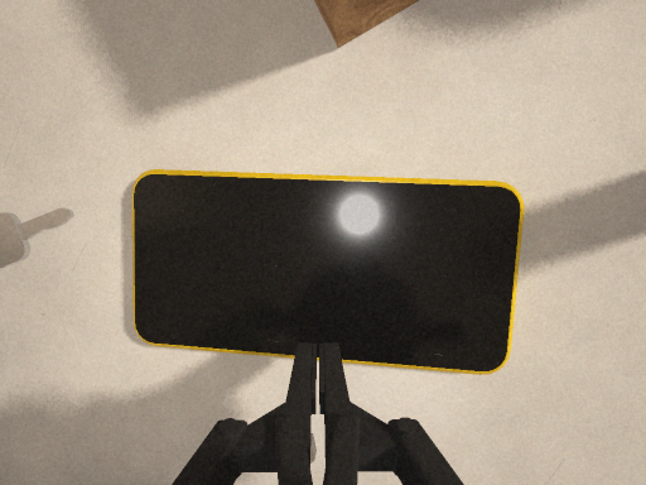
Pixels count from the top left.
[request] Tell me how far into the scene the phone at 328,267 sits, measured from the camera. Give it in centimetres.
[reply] 14.3 cm
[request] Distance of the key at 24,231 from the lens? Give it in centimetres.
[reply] 16.2 cm
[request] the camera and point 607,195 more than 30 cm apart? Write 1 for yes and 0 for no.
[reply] 0
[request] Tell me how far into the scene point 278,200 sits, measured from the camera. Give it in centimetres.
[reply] 14.3 cm
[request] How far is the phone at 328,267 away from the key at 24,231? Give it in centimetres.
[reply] 13.1 cm
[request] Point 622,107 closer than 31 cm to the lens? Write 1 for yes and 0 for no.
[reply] 1
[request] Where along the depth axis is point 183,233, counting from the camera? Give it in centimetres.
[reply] 14.8 cm
